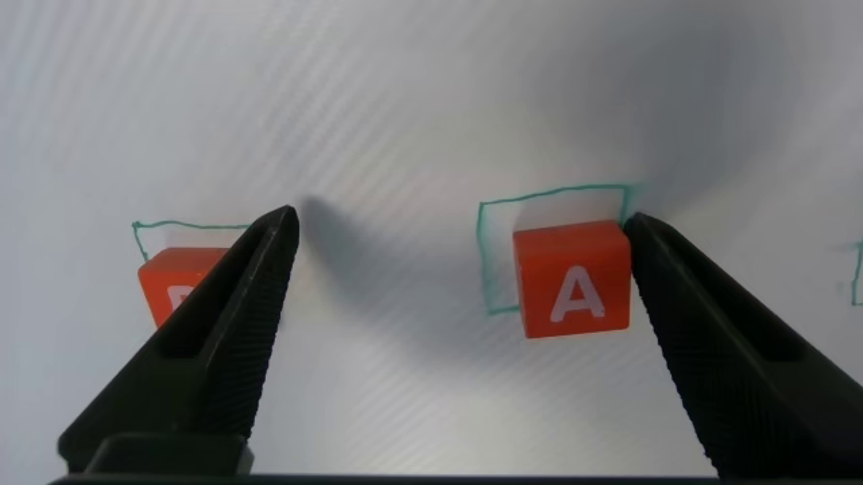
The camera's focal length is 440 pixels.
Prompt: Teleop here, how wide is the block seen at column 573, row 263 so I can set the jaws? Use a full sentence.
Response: The true width of the block seen at column 573, row 263 is 3 centimeters.

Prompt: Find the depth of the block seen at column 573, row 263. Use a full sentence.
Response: The block seen at column 573, row 263 has a depth from the camera of 12 centimeters.

